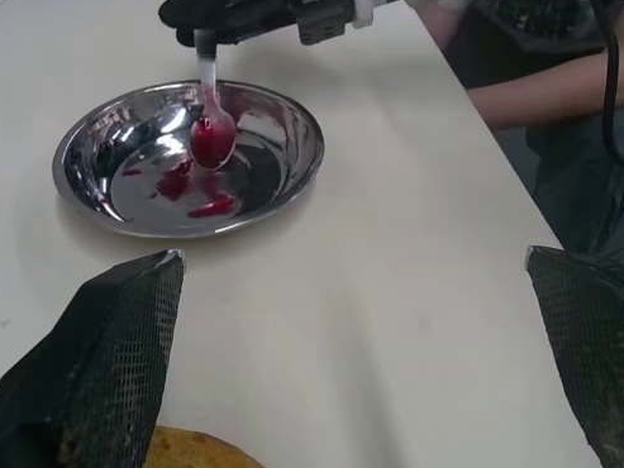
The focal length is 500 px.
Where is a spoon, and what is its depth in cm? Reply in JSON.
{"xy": [213, 132], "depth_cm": 28.4}
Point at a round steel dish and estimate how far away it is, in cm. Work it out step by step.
Location: (123, 167)
Edges: (53, 159), (320, 159)
Apparent size = 320 − 53 = 267 px
Actual size ≈ 14.0 cm
Distance = focal length × actual size / apparent size = 500 × 14.0 / 267 = 26.2 cm
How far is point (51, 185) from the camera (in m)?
0.283
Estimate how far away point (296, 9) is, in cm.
29.0
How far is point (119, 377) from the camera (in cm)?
6.8
